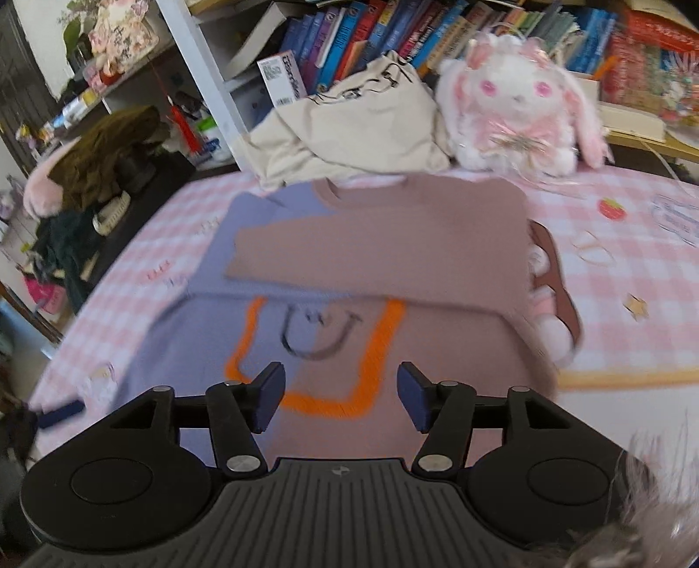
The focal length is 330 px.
**Question:** Find how much deeper the spot at (575, 63) is than the spot at (545, 393) in this image. Report lengths in centimeters.
**Answer:** 11.1

**Question:** What's the z-distance of the spot at (271, 90) from the camera? Report lengths in centimeters.
**Answer:** 43.1

**Question:** Depth-wise, which is further back, the spot at (85, 195) or the spot at (344, 311)?
**Answer:** spot at (85, 195)

